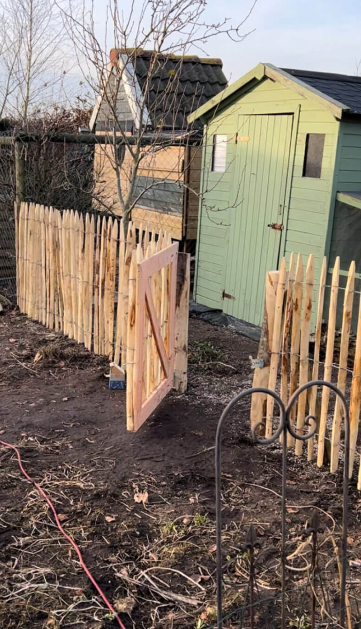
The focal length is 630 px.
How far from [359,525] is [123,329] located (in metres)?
2.97

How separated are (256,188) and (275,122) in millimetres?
877

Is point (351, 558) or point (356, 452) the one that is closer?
point (351, 558)

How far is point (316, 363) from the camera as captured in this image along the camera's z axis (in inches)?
185

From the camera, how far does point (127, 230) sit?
7.18 meters

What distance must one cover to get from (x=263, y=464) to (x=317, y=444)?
47 cm

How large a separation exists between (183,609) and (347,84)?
6841mm

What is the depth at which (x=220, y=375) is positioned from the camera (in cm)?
665

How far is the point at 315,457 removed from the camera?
4.95 metres

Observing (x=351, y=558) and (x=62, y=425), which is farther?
(x=62, y=425)

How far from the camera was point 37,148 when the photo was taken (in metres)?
9.12

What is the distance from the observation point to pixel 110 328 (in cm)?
676

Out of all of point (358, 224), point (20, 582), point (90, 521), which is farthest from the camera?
point (358, 224)

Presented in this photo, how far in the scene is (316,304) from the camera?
7825 mm

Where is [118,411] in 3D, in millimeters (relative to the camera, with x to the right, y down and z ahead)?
(-556, 867, 5644)

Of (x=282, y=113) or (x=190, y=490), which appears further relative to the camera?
(x=282, y=113)

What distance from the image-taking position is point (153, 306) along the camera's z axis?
5.23 meters

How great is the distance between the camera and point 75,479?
4.48 metres

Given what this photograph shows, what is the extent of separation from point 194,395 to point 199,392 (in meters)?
0.10

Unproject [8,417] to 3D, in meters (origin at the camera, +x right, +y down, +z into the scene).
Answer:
(-1.50, 0.90, 5.50)

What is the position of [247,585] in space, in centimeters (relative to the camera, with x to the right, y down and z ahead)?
(36, 144, 337)

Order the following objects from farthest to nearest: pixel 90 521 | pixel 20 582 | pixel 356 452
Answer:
pixel 356 452 → pixel 90 521 → pixel 20 582

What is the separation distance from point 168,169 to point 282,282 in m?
5.56
